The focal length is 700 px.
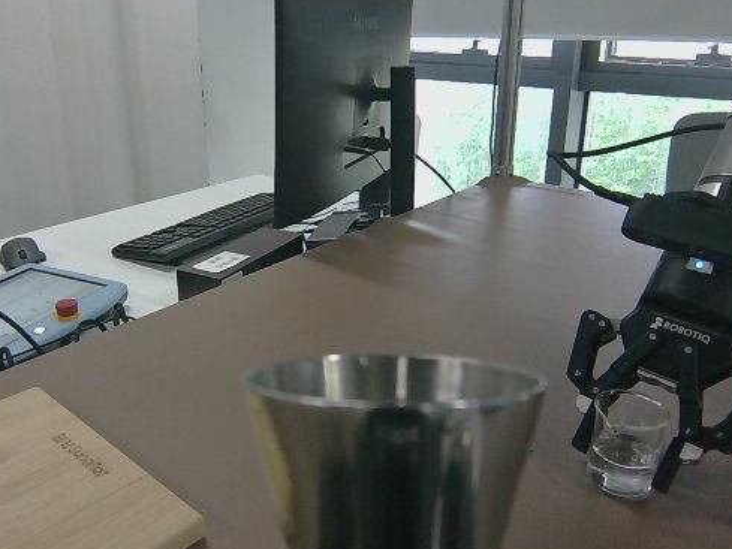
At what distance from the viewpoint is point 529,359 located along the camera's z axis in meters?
0.695

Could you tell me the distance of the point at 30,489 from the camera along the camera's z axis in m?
0.467

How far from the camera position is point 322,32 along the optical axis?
0.957 meters

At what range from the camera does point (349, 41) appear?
1.040 metres

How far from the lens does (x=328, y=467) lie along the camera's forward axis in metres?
0.173

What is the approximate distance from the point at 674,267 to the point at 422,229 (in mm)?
576

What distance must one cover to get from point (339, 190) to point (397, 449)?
949 mm

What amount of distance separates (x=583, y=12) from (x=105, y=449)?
2213 millimetres

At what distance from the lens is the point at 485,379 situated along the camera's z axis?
0.809 ft

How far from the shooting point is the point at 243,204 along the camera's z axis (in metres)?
1.470

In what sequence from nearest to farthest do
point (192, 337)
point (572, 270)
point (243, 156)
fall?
point (192, 337), point (572, 270), point (243, 156)

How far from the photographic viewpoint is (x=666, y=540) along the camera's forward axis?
469 millimetres

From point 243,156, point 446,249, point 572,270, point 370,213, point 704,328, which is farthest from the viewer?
point 243,156

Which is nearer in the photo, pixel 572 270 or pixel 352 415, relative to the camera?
pixel 352 415

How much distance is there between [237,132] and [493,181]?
52.76 inches

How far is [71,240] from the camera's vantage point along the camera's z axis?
50.93 inches

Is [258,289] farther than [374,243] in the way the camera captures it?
No

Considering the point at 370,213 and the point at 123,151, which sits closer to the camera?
the point at 370,213

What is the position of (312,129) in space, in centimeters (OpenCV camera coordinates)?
(-7.6, -20.5, 97.4)

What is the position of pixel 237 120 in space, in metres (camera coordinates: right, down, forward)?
(-0.456, -0.547, 2.430)

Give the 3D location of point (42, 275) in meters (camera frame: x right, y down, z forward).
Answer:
(-0.503, 0.003, 1.056)

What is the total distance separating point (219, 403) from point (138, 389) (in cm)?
7.8

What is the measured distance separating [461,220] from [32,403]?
2.370 ft
